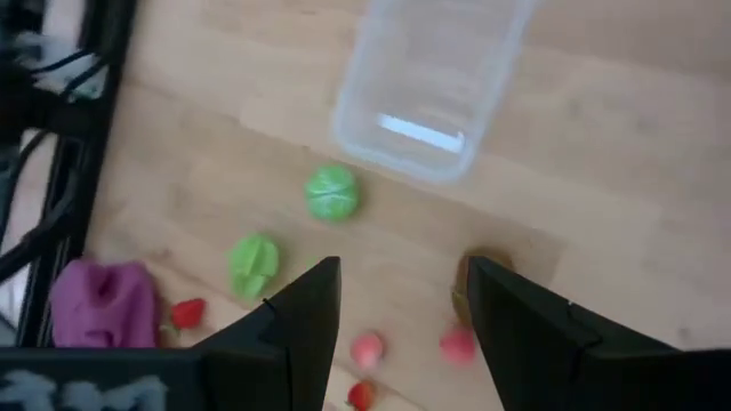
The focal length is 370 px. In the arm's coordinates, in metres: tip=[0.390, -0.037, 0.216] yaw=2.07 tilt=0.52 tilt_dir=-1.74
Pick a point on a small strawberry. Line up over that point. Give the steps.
Small strawberry: pixel (361, 394)
Going straight down, the gripper lands at: (490, 219)
Offset right in the picture ≈ -0.108 m
Offset up in the picture ≈ -0.168 m
Picture right, in the arm's axes = (cos(yaw), sin(yaw)) = (cos(2.07), sin(2.07)) = (-0.479, 0.878)
Picture up, in the arm's axes = (-sin(yaw), cos(yaw)) = (-0.878, -0.479)
Move = offset right · picture right + offset up · picture up = -0.108 · (-0.479, 0.878) + (-0.168) · (-0.878, -0.479) = (0.199, -0.014) m
New position = tip + move = (0.390, -0.037) + (0.199, -0.014) = (0.589, -0.051) m
Distance to move = √(0.199² + (-0.014)²) = 0.199 m
Lined up before moving (within 0.02 m)? 0.199 ≥ 0.02, so no
